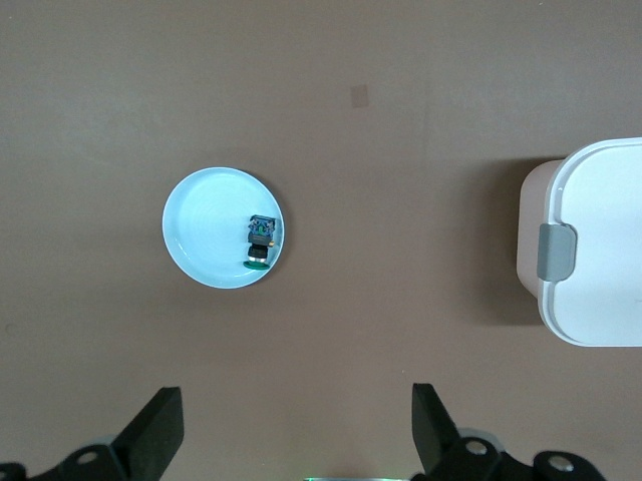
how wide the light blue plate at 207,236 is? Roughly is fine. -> 19 cm
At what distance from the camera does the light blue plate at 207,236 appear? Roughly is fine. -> 60 cm
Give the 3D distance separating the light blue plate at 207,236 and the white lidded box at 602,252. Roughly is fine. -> 53 cm
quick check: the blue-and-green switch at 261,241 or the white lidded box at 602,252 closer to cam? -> the white lidded box
